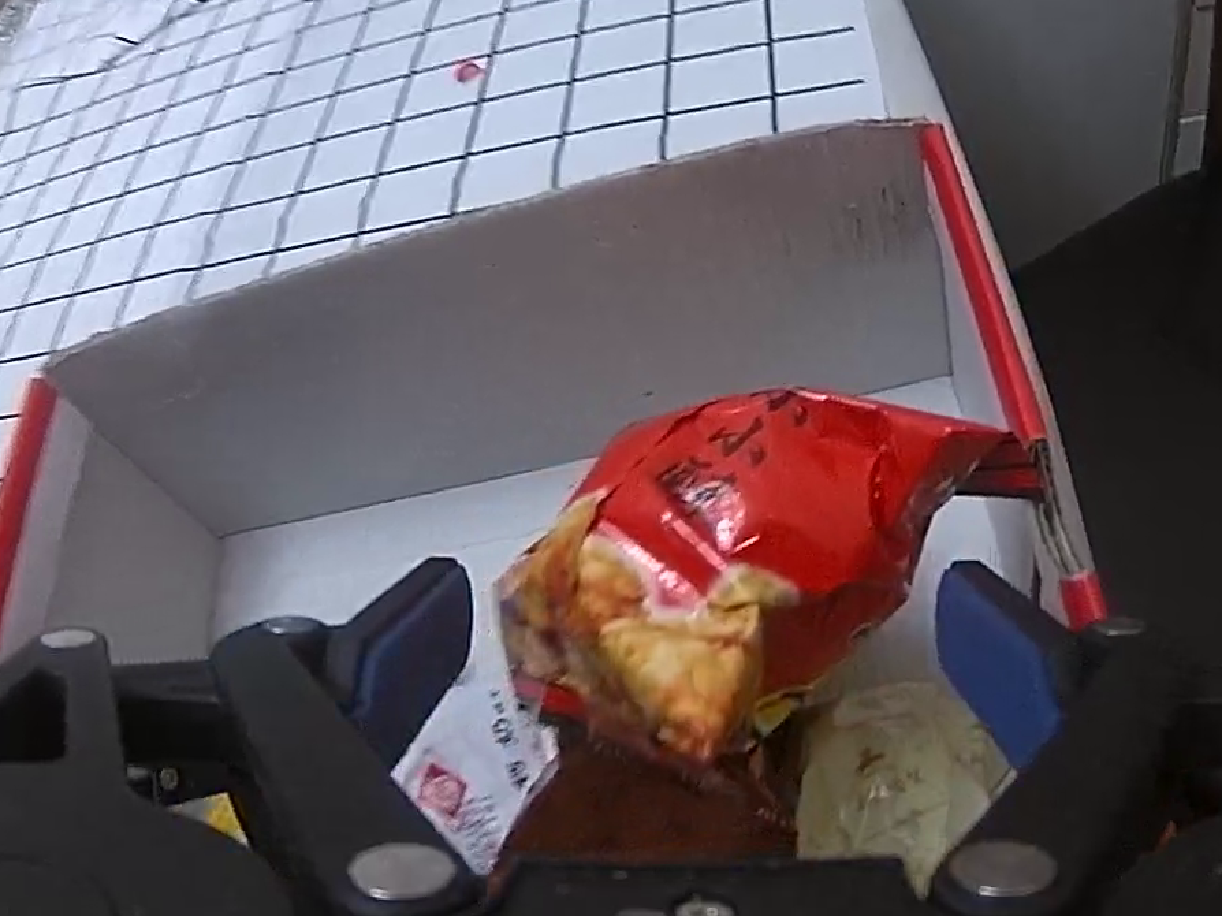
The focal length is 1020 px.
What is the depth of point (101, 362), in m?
0.274
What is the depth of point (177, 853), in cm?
5.3
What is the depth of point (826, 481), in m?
0.156
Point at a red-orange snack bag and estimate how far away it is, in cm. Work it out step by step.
Location: (731, 542)
Opposite edges: (563, 694), (894, 408)
Apparent size = sqrt((894 - 563)^2 + (694 - 408)^2) = 437 px
Actual size: about 7.4 cm
Depth = focal length * actual size / apparent size = 1020 * 7.4 / 437 = 17.3 cm
